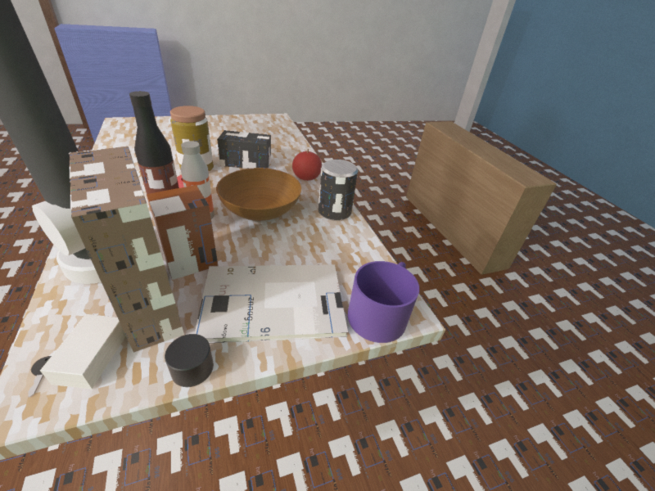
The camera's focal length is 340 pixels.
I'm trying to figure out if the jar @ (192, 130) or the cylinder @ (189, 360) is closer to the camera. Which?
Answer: The cylinder
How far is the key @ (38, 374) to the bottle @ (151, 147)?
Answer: About 14.7 inches
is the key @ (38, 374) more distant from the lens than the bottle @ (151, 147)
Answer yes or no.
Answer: No
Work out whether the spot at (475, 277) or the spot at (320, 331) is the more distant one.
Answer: The spot at (475, 277)
